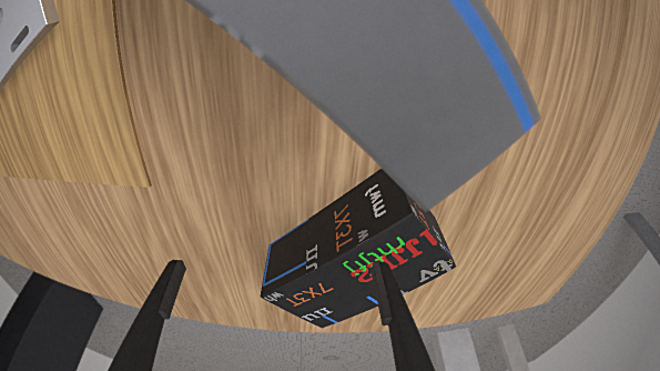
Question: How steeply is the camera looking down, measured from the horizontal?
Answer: 55 deg

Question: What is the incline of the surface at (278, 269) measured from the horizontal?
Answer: 90 deg

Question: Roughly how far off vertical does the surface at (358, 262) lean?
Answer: 90 deg

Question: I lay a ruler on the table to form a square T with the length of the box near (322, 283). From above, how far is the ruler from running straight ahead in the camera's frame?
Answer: 41 deg

